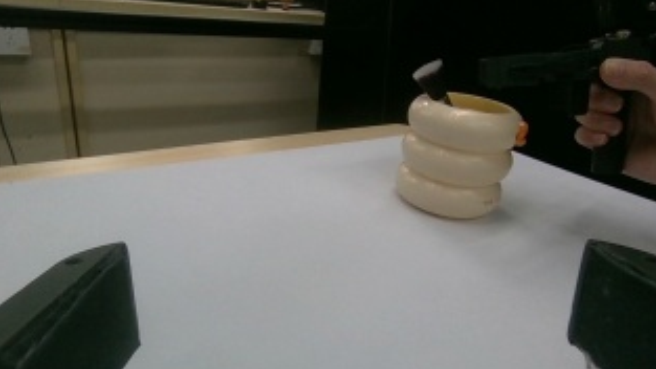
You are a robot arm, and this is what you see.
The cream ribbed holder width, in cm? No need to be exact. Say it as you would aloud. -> ten centimetres
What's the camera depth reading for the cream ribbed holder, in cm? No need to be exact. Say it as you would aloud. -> thirty-nine centimetres
